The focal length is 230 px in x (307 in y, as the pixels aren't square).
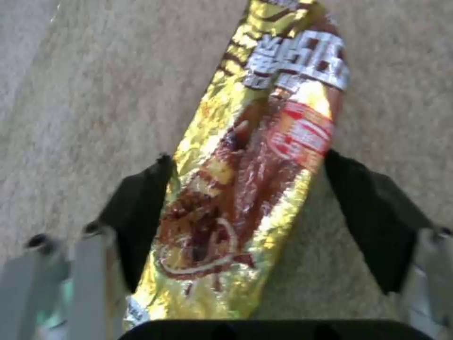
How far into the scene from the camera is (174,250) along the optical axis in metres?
0.115

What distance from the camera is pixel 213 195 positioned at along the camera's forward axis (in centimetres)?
11.8

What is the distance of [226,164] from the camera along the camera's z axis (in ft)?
0.397

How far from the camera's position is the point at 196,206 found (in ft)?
0.386

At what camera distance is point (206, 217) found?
0.382 feet

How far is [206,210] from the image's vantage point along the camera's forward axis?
0.117m
